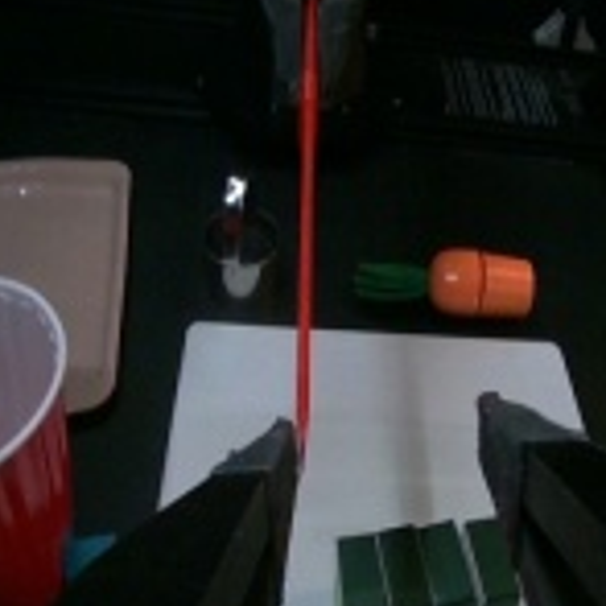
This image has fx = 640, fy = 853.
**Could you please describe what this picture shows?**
A dark tabletop seen past two dark gripper fingers, with a white board, green blocks, a toy carrot, a red cup, a pinkish-beige tray and a long thin red stick-like object.

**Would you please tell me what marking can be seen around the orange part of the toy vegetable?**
A dark dividing line

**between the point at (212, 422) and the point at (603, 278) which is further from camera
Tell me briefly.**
The point at (603, 278).

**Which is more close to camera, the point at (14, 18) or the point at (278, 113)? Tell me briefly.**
Pretty sure it's the point at (278, 113).

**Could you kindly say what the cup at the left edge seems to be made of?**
Plastic

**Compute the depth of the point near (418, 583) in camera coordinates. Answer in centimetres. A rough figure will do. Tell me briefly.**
Approximately 28 centimetres.

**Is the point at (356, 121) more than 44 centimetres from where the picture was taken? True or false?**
true

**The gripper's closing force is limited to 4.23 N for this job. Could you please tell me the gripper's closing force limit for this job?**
4.23 N

